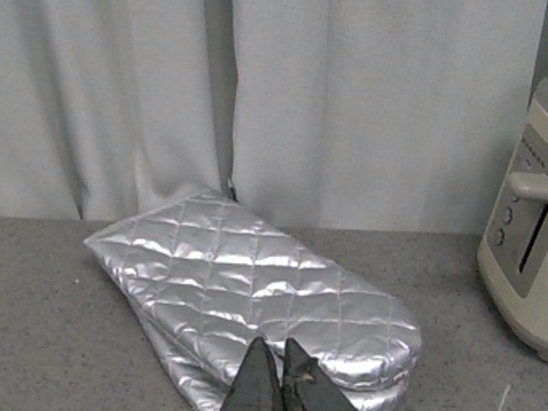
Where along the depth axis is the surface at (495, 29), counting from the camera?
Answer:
55.5 cm
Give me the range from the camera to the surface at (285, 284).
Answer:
51.8 cm
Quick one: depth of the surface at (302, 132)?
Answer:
59.3 cm
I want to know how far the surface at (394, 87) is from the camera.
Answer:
59.1 cm
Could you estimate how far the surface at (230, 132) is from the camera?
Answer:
60.8 cm
